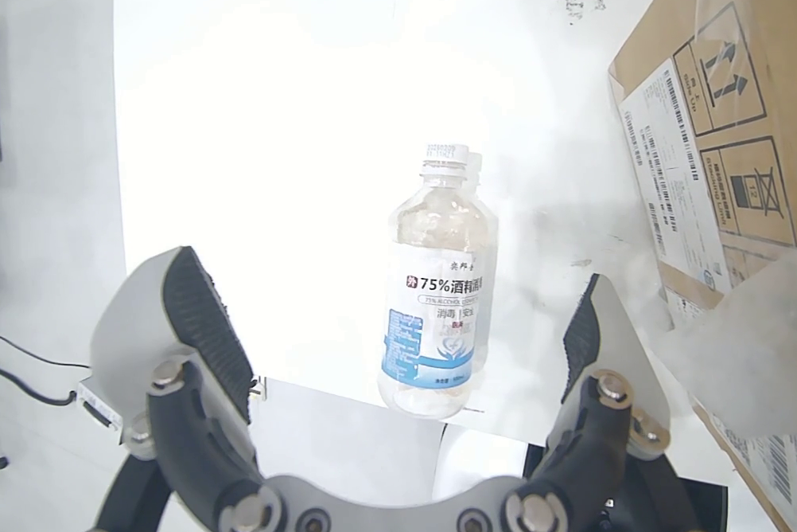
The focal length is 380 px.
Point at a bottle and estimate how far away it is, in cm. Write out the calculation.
Pixel: (439, 230)
Edge pixels: (424, 416), (446, 144)
Apparent size = sqrt((446 - 424)^2 + (416 - 144)^2) = 273 px
Actual size: about 17.5 cm
Distance = focal length * actual size / apparent size = 380 * 17.5 / 273 = 24.4 cm
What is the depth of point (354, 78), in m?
0.287
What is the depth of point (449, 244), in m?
0.228
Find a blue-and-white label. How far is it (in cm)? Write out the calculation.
Pixel: (432, 286)
Edge pixels: (422, 387), (439, 249)
Apparent size = sqrt((439 - 422)^2 + (387 - 249)^2) = 139 px
Actual size: about 8.8 cm
Distance = focal length * actual size / apparent size = 380 * 8.8 / 139 = 24.1 cm
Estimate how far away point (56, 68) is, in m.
1.157
